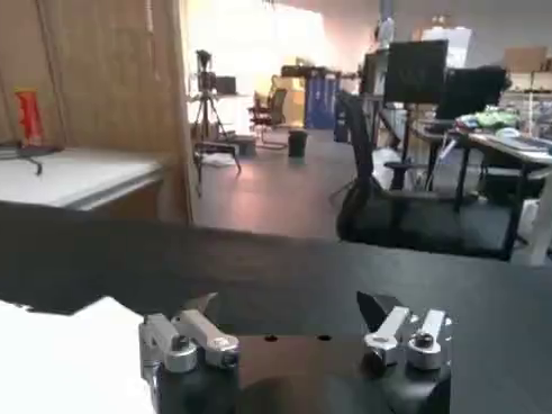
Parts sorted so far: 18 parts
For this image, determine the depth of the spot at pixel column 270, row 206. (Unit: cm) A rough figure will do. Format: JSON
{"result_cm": 341}
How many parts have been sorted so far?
18 parts have been sorted so far.
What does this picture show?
It shows a cluttered workshop or office space seen over a dark surface, with metal gripper parts at the bottom edge.
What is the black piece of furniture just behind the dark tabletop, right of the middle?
An office chair
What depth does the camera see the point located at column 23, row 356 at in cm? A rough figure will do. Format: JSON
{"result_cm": 33}
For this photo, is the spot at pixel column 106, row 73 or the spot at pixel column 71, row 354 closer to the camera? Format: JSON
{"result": "spot at pixel column 71, row 354"}
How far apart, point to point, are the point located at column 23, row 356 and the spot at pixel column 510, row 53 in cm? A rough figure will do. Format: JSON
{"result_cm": 805}
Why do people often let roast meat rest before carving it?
Resting helps the meat hold on to its juices when it is cut.
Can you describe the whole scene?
A dark tabletop runs across the foreground, with metal gripper parts along the bottom and a bright white patch at the lower left. Behind it is a room with a grey floor, a black office chair and a cluttered desk on the right. A tripod stands further back, near a brightly lit area.
